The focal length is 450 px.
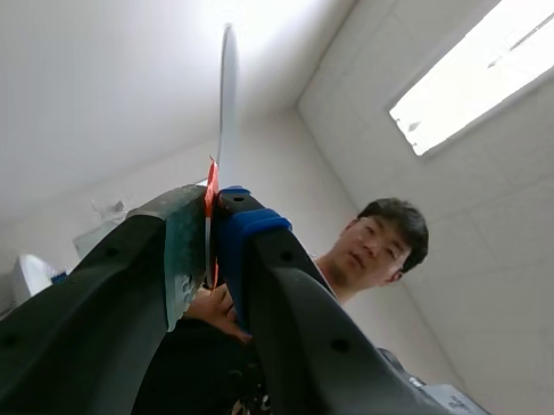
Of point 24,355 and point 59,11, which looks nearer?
point 24,355

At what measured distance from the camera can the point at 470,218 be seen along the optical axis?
1.819 meters

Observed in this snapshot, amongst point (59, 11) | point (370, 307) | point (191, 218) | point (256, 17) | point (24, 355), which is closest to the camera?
point (24, 355)

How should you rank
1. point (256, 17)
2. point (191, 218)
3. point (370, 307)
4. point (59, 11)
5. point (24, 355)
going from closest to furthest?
point (24, 355) → point (191, 218) → point (59, 11) → point (256, 17) → point (370, 307)

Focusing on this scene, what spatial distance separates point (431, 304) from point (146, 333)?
2.444 metres

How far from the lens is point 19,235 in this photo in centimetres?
223.9

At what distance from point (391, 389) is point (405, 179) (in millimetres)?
2096

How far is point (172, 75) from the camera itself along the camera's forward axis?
5.595 feet

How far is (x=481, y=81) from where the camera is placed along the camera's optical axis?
1472mm

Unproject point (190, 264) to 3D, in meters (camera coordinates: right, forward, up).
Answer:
(-0.022, 0.111, -0.014)

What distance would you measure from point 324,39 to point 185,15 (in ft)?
2.638

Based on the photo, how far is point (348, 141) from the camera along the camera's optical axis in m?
2.340

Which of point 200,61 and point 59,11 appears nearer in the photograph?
point 59,11

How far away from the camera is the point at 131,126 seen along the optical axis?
6.322ft

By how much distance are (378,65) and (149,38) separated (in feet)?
3.130

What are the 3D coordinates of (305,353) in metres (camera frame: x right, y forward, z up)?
(0.004, 0.067, -0.021)

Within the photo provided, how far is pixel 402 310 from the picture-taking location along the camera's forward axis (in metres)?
2.413

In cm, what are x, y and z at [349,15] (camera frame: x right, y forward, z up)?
(30.9, 187.6, 81.9)

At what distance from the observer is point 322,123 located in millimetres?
2488

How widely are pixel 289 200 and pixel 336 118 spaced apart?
0.549m

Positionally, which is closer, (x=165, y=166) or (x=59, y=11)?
(x=59, y=11)

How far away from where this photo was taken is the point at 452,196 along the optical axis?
1.854 metres

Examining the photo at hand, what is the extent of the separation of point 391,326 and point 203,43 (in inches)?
66.68
